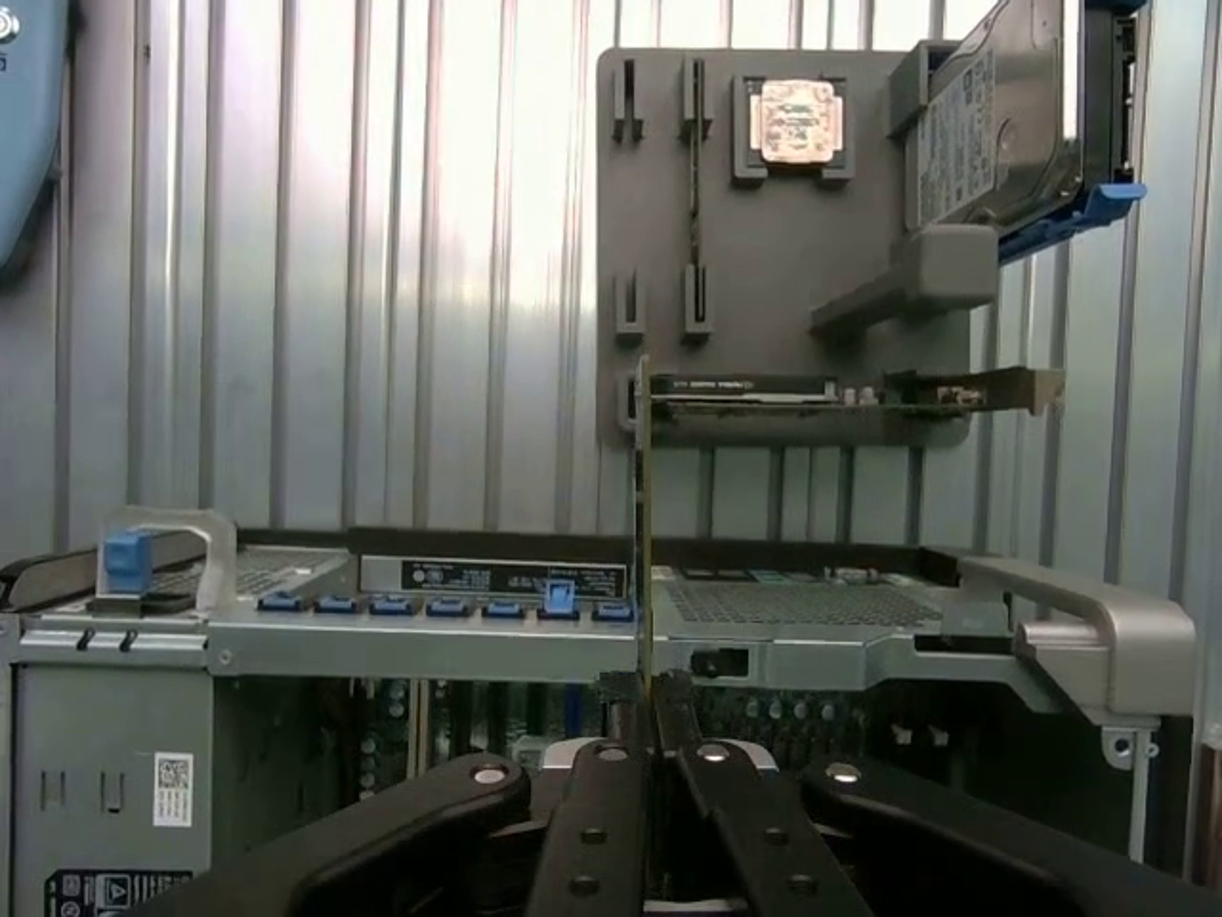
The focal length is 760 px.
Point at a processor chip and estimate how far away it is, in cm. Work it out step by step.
Pixel: (799, 113)
Endpoints: (753, 122), (842, 122)
Size in pixels = 842 - 753 = 89 px
Physical size ≈ 4.8 cm
Depth = focal length × physical size / size in pixels = 760 × 4.8 / 89 = 41.0 cm
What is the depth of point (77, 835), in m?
0.255
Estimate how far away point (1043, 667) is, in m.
0.263
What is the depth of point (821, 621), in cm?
28.8
